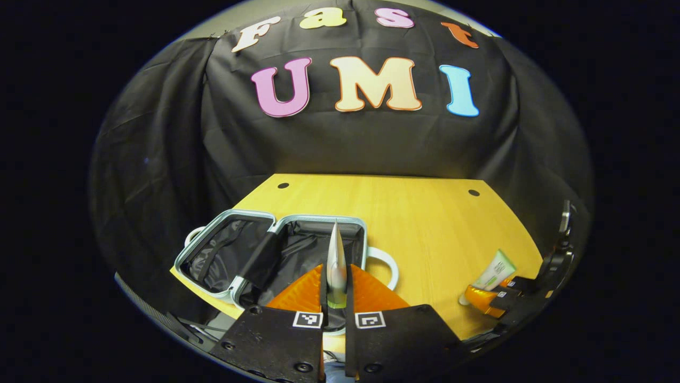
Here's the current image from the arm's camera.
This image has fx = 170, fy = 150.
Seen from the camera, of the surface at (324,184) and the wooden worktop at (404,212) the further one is the surface at (324,184).
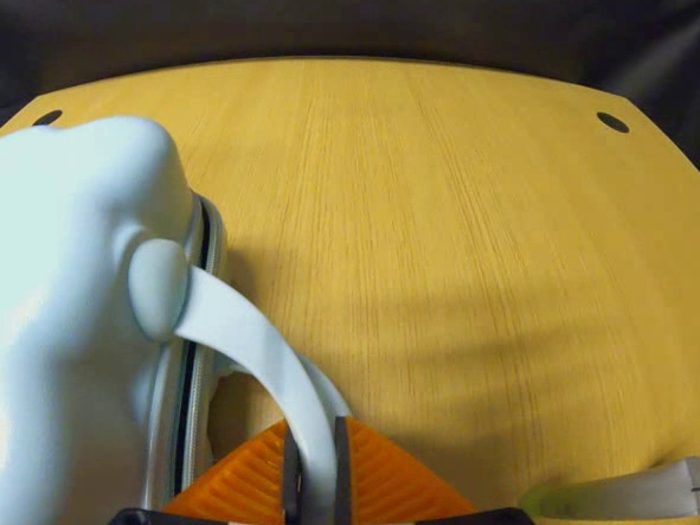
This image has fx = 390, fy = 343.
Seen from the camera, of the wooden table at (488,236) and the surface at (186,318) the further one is the wooden table at (488,236).
